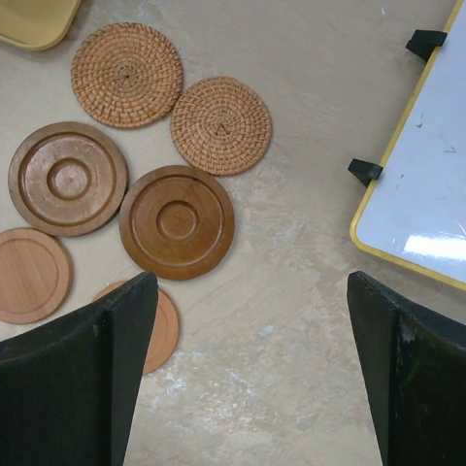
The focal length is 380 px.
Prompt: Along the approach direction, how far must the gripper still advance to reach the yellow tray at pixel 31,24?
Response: 0.314 m.

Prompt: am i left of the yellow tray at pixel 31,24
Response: No.

